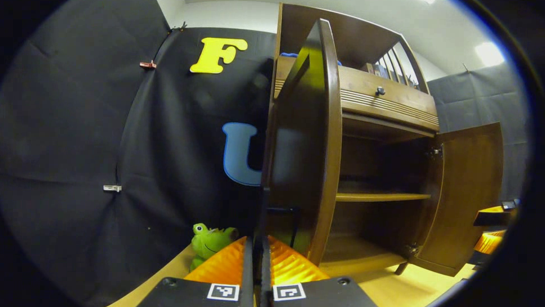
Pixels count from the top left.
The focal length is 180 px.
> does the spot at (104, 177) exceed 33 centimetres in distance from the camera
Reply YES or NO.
YES
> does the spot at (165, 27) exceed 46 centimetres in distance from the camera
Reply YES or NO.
YES
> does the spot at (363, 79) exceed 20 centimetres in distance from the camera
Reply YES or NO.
YES
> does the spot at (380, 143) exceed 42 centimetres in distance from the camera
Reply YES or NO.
YES
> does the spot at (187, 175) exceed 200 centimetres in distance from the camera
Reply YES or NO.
NO
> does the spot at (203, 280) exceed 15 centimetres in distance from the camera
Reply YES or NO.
NO
